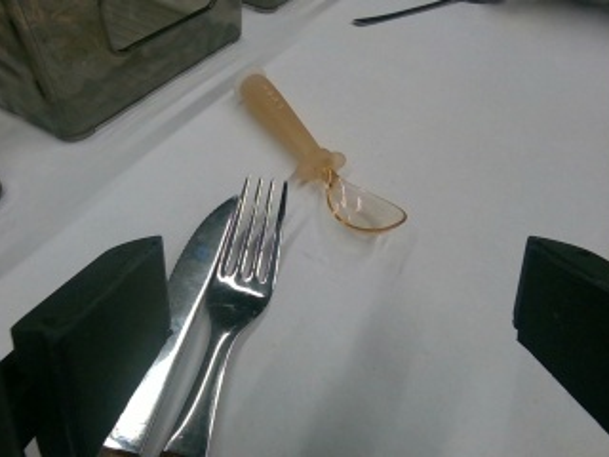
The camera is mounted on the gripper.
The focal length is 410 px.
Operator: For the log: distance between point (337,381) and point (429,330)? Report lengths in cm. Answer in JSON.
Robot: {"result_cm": 4.2}
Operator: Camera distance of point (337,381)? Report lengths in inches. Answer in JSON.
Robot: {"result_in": 5.5}
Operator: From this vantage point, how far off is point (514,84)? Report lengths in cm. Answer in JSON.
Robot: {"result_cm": 29.0}
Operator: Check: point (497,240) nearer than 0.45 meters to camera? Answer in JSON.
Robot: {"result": true}
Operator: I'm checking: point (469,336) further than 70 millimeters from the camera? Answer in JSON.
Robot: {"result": true}
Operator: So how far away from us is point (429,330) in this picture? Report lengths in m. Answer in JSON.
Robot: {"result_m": 0.156}
